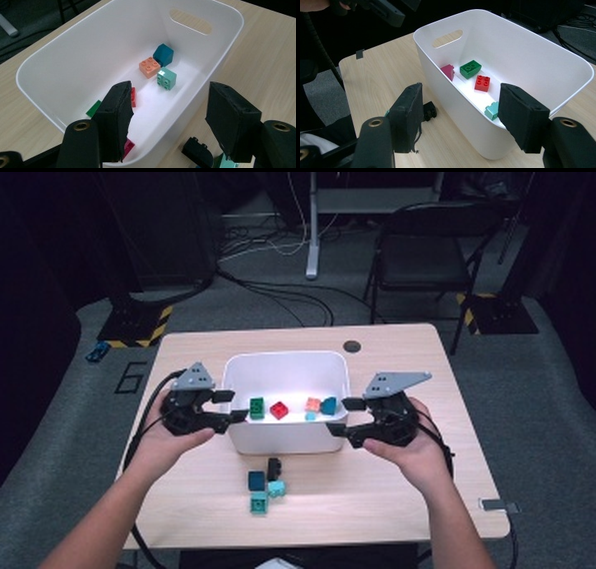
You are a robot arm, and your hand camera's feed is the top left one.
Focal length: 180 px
**Now find how far the light teal brick located at (167, 78) is from the bin located at (83, 50). In cm, please.**
The bin located at (83, 50) and the light teal brick located at (167, 78) are 14.6 cm apart.

**The point at (40, 70) vs the bin located at (83, 50): is the first one nearer the camera? Yes or no?**
Yes.

**Need depth of the point at (34, 11) from the camera. In cm, please.**
The depth at the point at (34, 11) is 167.9 cm.

